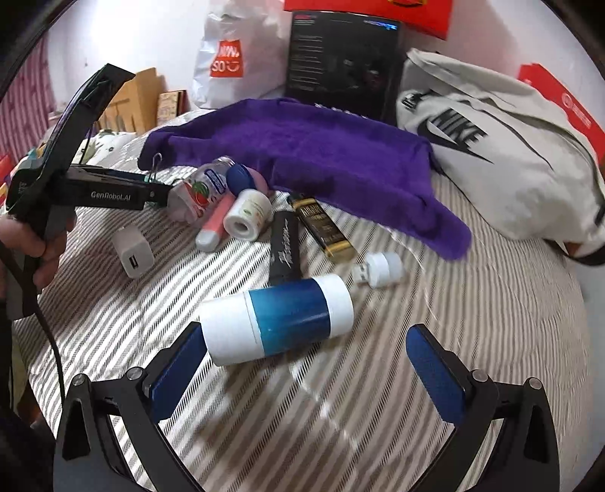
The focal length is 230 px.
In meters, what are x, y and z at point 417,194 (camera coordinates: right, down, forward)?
(0.092, -0.053, 0.174)

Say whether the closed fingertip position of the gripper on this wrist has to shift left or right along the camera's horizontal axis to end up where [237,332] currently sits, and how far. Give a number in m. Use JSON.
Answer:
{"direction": "left", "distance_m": 0.032}

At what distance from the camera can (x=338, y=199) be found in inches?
7.96

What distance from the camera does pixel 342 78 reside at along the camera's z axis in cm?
33.7

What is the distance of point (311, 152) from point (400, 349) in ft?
0.81

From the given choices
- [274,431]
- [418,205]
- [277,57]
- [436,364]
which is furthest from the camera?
[277,57]

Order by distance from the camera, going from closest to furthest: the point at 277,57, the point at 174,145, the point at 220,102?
1. the point at 174,145
2. the point at 277,57
3. the point at 220,102

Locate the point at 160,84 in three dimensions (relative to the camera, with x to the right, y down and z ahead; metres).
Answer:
(-0.579, -0.681, 0.587)

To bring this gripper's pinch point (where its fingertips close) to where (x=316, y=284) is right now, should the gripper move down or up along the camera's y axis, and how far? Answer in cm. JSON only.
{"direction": "up", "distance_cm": 2.3}

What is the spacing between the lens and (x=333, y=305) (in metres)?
0.11

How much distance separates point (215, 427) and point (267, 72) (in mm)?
535

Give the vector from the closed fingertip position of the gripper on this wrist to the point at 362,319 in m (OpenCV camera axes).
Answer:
(0.034, 0.003, 0.014)

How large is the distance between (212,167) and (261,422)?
0.20m

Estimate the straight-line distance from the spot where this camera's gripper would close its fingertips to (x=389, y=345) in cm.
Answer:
5.4

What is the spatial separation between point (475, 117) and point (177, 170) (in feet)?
1.30

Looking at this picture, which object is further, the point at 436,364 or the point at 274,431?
the point at 274,431

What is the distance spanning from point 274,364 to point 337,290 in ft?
0.18

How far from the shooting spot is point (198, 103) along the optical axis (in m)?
0.43

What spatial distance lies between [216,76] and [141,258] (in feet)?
1.40

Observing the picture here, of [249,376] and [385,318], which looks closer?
[249,376]

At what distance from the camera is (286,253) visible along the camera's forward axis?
15.9 cm

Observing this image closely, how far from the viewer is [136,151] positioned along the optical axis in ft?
0.97

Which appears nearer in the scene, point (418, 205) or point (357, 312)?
point (357, 312)

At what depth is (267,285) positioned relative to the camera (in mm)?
154

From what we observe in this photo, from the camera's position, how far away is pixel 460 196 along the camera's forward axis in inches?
10.34

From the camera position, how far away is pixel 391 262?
0.492ft

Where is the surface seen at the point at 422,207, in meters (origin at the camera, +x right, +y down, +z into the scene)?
(0.093, -0.041, 0.170)
